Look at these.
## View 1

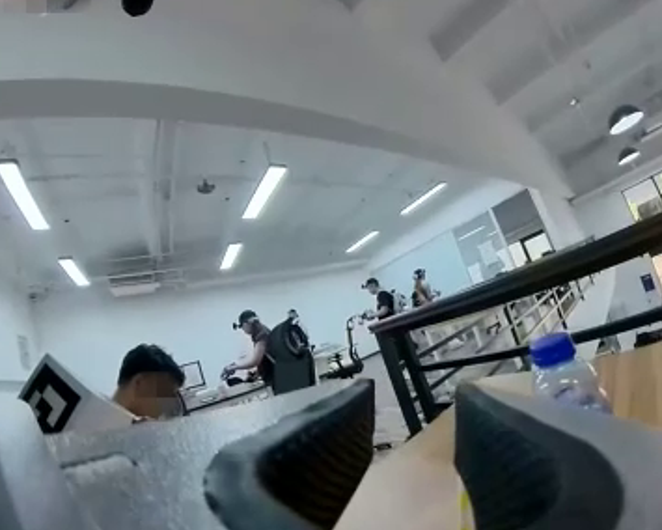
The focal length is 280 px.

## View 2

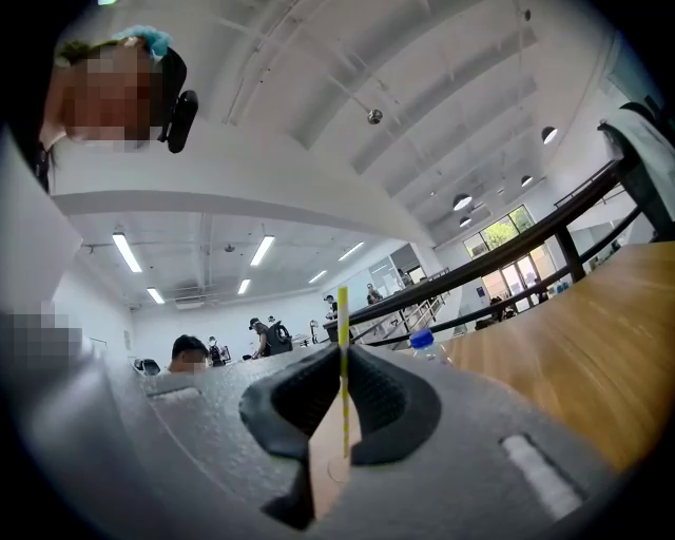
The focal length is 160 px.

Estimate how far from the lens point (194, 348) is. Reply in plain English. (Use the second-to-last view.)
From the lens, point (194, 348) is about 5.88 m away.
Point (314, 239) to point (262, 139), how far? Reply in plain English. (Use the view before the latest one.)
From point (314, 239) to point (262, 139) it is 3.21 m.
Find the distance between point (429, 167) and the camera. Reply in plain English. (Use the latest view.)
The scene depth at point (429, 167) is 3.70 m.
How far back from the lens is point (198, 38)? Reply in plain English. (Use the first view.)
Point (198, 38) has a depth from the camera of 1.28 m.
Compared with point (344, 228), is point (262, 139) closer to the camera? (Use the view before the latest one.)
Yes
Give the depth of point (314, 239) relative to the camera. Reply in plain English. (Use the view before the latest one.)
The distance between the camera and point (314, 239) comes out to 6.65 m.
